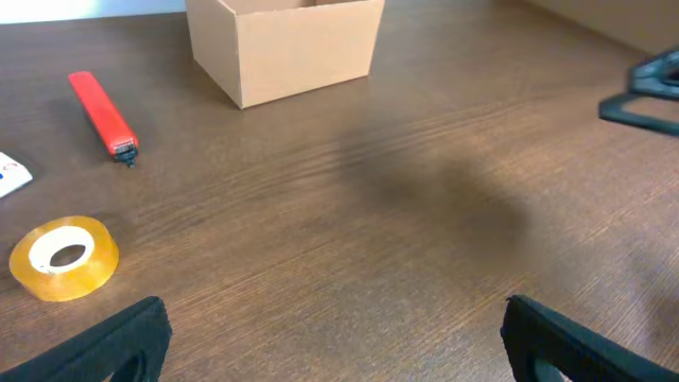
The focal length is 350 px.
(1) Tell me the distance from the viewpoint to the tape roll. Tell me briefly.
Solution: 23cm, roughly.
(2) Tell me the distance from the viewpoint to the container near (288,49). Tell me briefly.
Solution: 37cm, roughly.
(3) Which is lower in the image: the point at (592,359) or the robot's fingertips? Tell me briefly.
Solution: In the image, the point at (592,359) appears lower than the robot's fingertips.
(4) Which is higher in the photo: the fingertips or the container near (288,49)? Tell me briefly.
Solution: In the photo, the container near (288,49) appears higher than the fingertips.
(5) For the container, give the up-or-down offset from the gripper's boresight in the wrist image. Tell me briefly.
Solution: 5cm up relative to the gripper axis.
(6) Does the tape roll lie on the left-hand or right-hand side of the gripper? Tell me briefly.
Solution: My answer: left.
